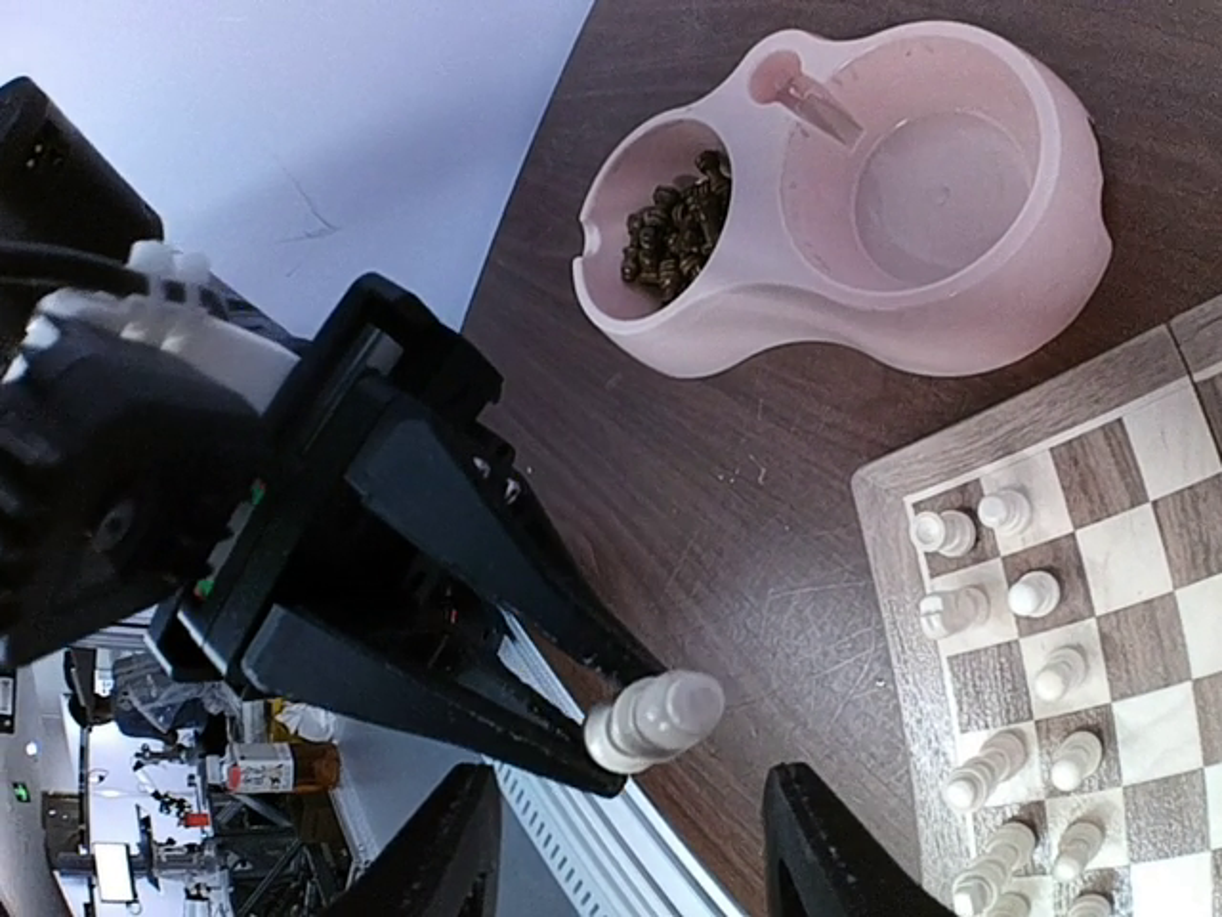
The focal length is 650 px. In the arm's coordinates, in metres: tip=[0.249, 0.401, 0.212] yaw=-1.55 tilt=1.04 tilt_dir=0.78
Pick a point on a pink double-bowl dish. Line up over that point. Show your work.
Pink double-bowl dish: at (913, 224)
Spot straight below the gripper: (994, 678)
Offset right in the image ≈ -0.008 m
Offset up in the image ≈ 0.195 m
Image right, in the arm's axes = (cos(yaw), sin(yaw)) = (cos(-1.55), sin(-1.55)) = (0.021, -1.000)
Image up, in the arm's axes = (-sin(yaw), cos(yaw)) = (1.000, 0.021)
Move = offset right × image right + offset up × image up = -0.008 × (0.021, -1.000) + 0.195 × (1.000, 0.021) = (0.195, 0.012) m
New position = tip + move = (0.249, 0.401) + (0.195, 0.012) = (0.444, 0.413) m
Length of the move = √(0.195² + 0.012²) = 0.195 m
Already lined up (within 0.02 m)? 0.195 ≥ 0.02, so no
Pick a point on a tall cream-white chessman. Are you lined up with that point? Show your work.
Tall cream-white chessman: at (663, 715)
Spot straight below the gripper: (994, 678)
Offset right in the image ≈ 0.010 m (measured parallel to the ground, though from here the point appears left of the landing spot)
Offset up in the image ≈ 0.015 m (measured parallel to the ground, though from here the point appears below the landing spot)
Image right, in the arm's axes = (cos(yaw), sin(yaw)) = (cos(-1.55), sin(-1.55)) = (0.021, -1.000)
Image up, in the arm's axes = (-sin(yaw), cos(yaw)) = (1.000, 0.021)
Move = offset right × image right + offset up × image up = 0.010 × (0.021, -1.000) + 0.015 × (1.000, 0.021) = (0.015, -0.010) m
New position = tip + move = (0.249, 0.401) + (0.015, -0.010) = (0.264, 0.391) m
Length of the move = √(0.015² + (-0.010)²) = 0.018 m
Lined up (within 0.02 m)? 0.018 < 0.02, so yes
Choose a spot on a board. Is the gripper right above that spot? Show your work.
Board: at (1110, 447)
Spot straight below the gripper: (994, 678)
Offset right in the image ≈ 0.054 m
Offset up in the image ≈ 0.073 m
Image right, in the arm's axes = (cos(yaw), sin(yaw)) = (cos(-1.55), sin(-1.55)) = (0.021, -1.000)
Image up, in the arm's axes = (-sin(yaw), cos(yaw)) = (1.000, 0.021)
Move = offset right × image right + offset up × image up = 0.054 × (0.021, -1.000) + 0.073 × (1.000, 0.021) = (0.074, -0.052) m
New position = tip + move = (0.249, 0.401) + (0.074, -0.052) = (0.323, 0.349) m
Length of the move = √(0.074² + (-0.052)²) = 0.090 m
Lined up (within 0.02 m)? 0.090 ≥ 0.02, so no
